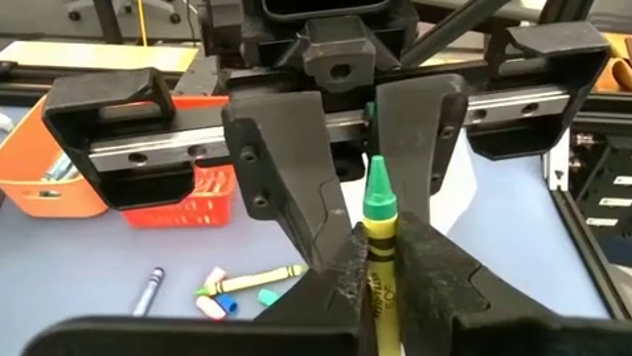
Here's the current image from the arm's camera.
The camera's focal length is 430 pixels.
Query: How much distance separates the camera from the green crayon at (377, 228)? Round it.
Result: 0.09 metres
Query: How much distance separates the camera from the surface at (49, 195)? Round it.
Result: 0.38 metres
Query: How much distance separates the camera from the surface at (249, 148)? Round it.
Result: 0.13 metres
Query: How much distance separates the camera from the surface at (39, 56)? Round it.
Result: 0.62 metres
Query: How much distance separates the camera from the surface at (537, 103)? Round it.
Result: 0.16 metres
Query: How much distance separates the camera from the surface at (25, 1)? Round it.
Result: 2.82 metres
